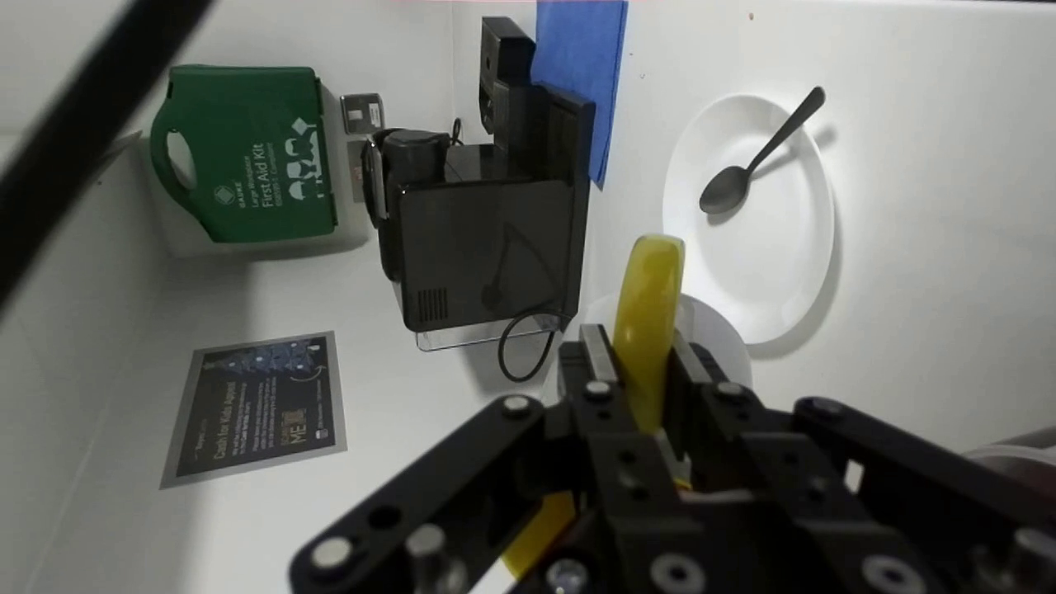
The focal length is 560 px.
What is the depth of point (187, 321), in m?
1.035
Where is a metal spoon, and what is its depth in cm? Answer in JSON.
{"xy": [723, 192], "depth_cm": 44.0}
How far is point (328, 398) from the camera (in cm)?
87.4
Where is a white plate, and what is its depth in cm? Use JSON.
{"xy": [756, 246], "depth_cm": 43.2}
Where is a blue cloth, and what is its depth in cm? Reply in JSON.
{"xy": [581, 25], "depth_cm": 65.5}
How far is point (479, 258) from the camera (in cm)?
69.1
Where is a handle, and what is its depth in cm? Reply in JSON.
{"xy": [812, 104], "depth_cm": 34.3}
